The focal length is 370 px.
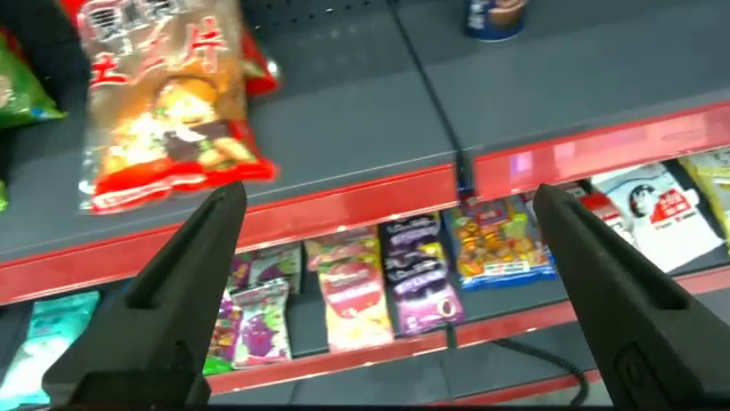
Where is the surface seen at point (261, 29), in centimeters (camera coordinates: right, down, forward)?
(-13.7, -24.8, 49.6)

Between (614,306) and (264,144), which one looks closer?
(614,306)

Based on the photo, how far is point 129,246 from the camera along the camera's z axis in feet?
1.085

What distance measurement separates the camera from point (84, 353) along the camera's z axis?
0.222 ft

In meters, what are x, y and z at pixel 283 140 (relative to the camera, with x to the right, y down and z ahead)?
(-0.079, -0.073, 0.366)

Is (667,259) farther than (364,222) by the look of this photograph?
Yes

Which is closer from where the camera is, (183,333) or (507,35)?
(183,333)

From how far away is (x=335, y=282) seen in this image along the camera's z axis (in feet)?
2.228

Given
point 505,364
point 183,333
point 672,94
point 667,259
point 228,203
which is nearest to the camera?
point 183,333

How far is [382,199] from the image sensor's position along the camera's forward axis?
1.055 ft

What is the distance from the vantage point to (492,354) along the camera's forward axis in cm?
97.2

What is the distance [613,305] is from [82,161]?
19.31 inches

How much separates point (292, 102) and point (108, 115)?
0.171m

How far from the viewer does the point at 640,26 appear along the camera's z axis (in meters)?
0.384

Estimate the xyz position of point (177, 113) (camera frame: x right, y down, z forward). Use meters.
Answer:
(-0.158, -0.087, 0.317)

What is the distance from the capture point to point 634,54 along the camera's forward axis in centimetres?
35.7

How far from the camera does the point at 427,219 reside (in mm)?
742

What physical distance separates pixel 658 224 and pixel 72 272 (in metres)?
0.842

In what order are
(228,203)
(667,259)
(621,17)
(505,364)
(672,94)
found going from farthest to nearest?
(505,364), (667,259), (621,17), (672,94), (228,203)

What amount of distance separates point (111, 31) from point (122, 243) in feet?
0.657

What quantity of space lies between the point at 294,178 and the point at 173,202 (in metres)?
0.111

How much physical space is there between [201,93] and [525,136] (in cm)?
27.5

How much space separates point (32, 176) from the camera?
0.402 m
